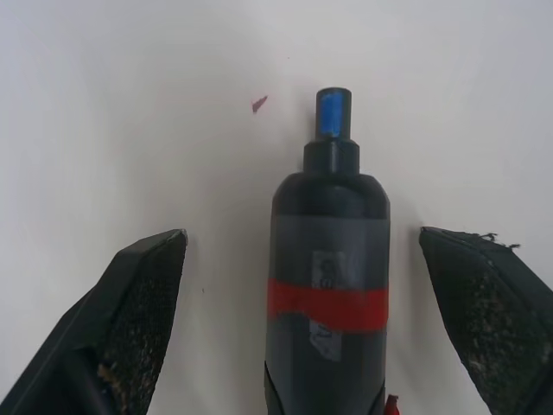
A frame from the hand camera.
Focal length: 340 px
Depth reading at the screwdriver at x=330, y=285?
Roughly 8.1 cm from the viewpoint.
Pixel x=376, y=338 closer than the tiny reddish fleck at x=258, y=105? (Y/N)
Y
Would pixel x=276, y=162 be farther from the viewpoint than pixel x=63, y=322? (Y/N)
Y
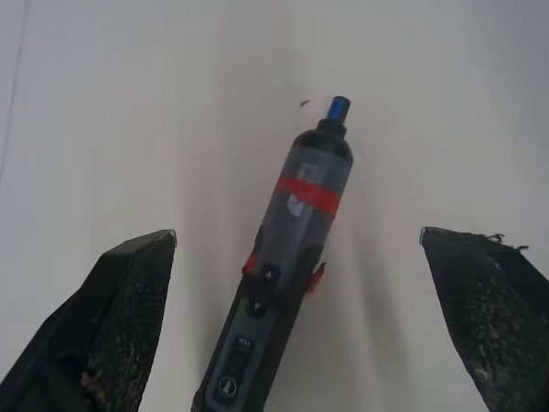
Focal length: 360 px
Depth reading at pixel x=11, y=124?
Roughly 26.2 cm from the viewpoint.
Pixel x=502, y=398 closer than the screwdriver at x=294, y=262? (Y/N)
Y
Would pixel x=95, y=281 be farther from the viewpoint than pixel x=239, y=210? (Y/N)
N
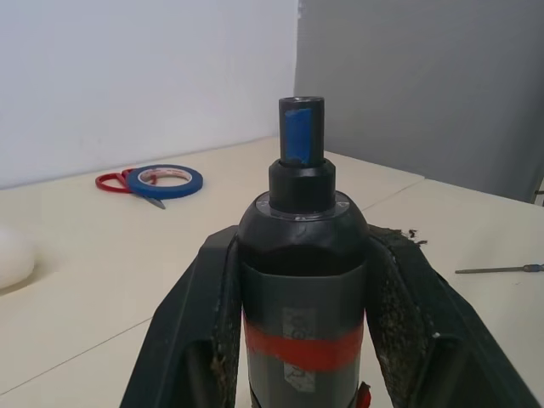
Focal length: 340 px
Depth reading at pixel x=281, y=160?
Roughly 8.0 cm from the viewpoint.
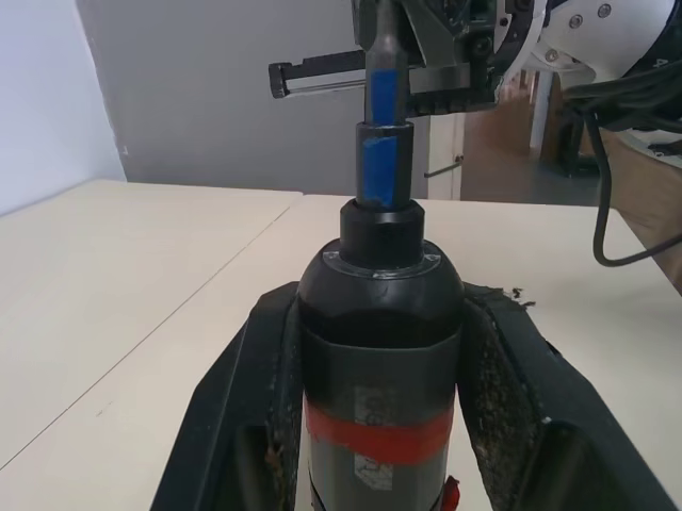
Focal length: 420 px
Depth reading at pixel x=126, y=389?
Roughly 26.2 cm from the viewpoint.
